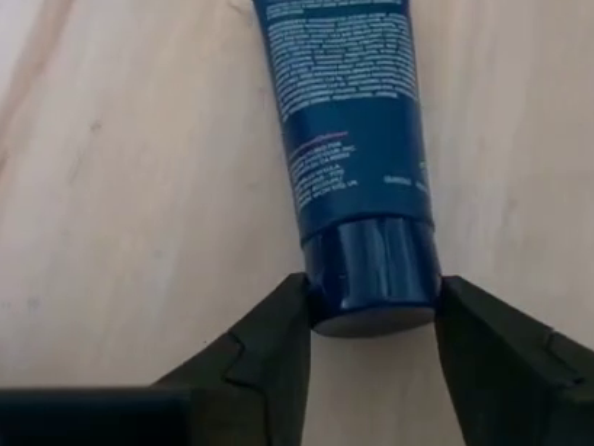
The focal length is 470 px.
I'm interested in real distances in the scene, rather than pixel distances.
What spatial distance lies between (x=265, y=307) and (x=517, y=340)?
43mm

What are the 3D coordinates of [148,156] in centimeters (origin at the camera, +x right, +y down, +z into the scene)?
(-4.1, -1.9, 13.3)

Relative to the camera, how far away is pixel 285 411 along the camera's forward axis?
73 millimetres

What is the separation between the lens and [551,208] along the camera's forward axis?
4.49 inches

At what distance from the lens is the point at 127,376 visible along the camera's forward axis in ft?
0.388

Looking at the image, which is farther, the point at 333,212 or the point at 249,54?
the point at 249,54

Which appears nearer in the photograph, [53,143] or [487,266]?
[487,266]

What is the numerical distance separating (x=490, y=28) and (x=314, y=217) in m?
0.081

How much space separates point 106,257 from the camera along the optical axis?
4.98 inches

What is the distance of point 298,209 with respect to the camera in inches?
4.07

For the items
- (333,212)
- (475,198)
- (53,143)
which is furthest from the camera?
(53,143)

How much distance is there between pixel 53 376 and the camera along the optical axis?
121 mm

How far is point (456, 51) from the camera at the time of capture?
12.8 cm

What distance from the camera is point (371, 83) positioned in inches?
4.17

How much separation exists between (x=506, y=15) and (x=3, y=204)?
15.1 centimetres

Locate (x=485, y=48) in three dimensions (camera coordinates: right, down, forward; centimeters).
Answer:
(5.3, -4.9, 12.7)

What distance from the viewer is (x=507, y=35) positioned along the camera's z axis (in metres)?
0.127

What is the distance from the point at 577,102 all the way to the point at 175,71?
0.370ft

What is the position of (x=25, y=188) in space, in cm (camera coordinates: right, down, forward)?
(-7.6, -1.0, 13.5)

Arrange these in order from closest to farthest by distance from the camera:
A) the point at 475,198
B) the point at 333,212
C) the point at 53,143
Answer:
the point at 333,212, the point at 475,198, the point at 53,143

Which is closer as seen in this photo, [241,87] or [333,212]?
[333,212]

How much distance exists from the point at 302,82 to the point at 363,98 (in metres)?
0.015

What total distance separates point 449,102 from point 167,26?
0.284 ft
